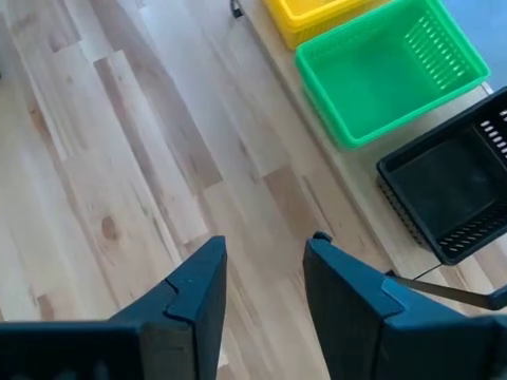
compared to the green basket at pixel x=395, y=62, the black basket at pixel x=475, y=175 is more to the right in this shot.
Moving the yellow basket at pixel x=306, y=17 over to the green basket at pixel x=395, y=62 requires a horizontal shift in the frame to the right.
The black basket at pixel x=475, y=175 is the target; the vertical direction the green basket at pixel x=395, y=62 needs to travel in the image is down.
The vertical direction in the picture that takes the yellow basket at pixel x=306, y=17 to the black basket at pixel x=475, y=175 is down.
